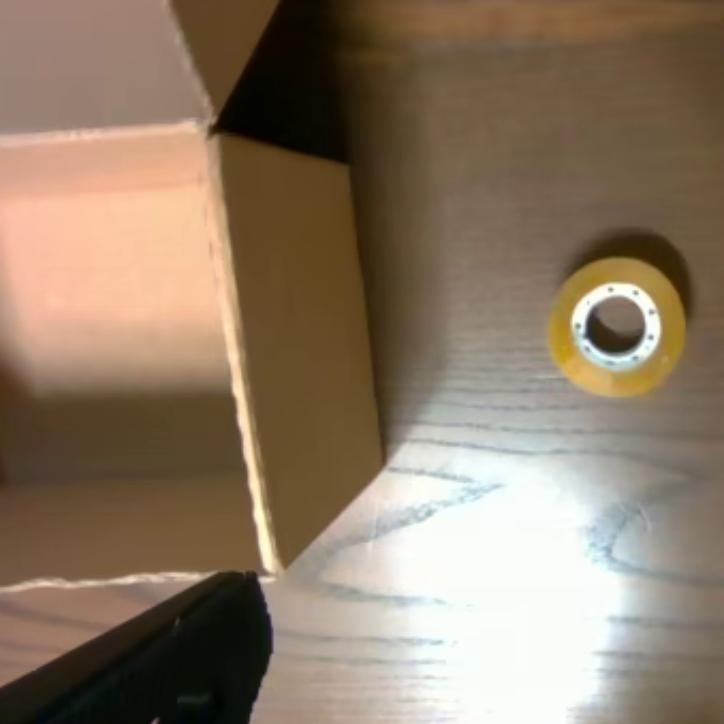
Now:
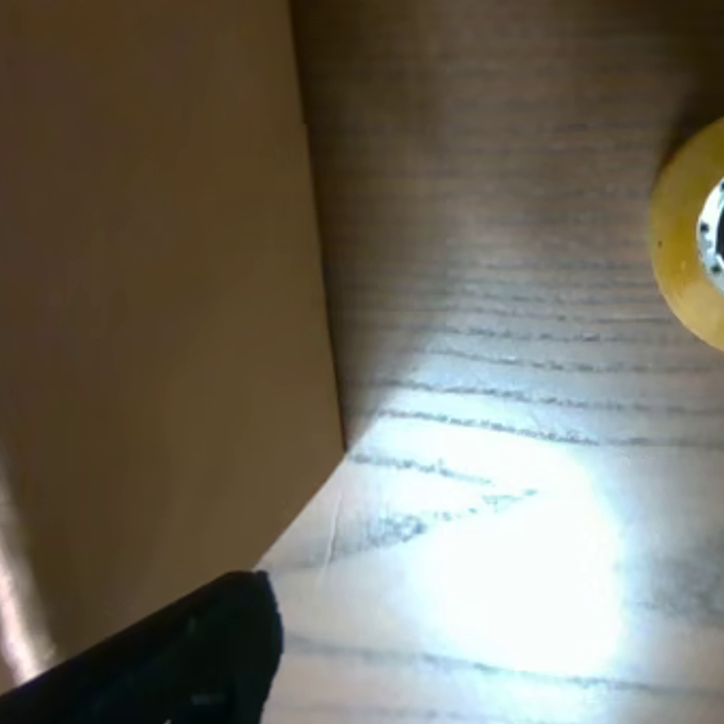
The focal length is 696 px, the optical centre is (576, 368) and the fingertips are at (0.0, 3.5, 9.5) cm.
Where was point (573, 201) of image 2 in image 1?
[510, 315]
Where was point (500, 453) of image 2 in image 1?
[477, 462]
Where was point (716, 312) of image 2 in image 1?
[588, 372]
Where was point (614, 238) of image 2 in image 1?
[534, 333]
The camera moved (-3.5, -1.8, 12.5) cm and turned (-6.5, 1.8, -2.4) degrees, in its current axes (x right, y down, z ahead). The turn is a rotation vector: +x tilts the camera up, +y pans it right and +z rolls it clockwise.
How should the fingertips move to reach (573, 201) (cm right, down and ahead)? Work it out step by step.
Match in image 1: (510, 315)
Lens distortion: small
Without the rotation = (510, 315) rotated by (6.5, -1.8, 2.4) degrees = (491, 231)
Disparity in x = 491 - 573 = -82 px
Pixels from centre = 491 - 576 = -85 px
Depth = (focal length * move right - pixels from centre * move ahead) / disparity = (696 * (-3.5) - (-85) * 12.5) / (-82) = (-2436 - (-1062.5)) / (-82) = -1373.5 / (-82) = 16.8 cm
Right of the camera = (x - centre x) * depth / focal length = (573 - 576) * 16.8 / 696 = -0.1 cm
Down from the camera = (y - centre y) * depth / focal length = (201 - 368) * 16.8 / 696 = -4.0 cm
Offset = (right, down, depth) - fingertips = (-0.1, -4.0, 16.8) - (0.0, 3.5, 9.5) = (-0.1, -7.5, 7.3) cm
Between the fingers? no
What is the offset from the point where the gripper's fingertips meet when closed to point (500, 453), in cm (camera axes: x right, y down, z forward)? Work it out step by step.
Match in image 1: (477, 462)
Lens distortion: small
Without the rotation = (477, 462) rotated by (6.5, -1.8, 2.4) degrees = (453, 378)
Disparity in y = 378 - 453 = -75 px
Pixels from centre = 378 - 368 = 10 px
Depth = (focal length * move down - pixels from centre * move ahead) / disparity = (696 * (-1.8) - 10 * 12.5) / (-75) = (-1252.8 - 125) / (-75) = -1377.8 / (-75) = 18.4 cm
Right of the camera = (x - centre x) * depth / focal length = (500 - 576) * 18.4 / 696 = -2.0 cm
Down from the camera = (y - centre y) * depth / focal length = (453 - 368) * 18.4 / 696 = 2.2 cm
Offset = (right, down, depth) - fingertips = (-2.0, 2.2, 18.4) - (0.0, 3.5, 9.5) = (-2.0, -1.3, 8.9) cm
Between the fingers? no
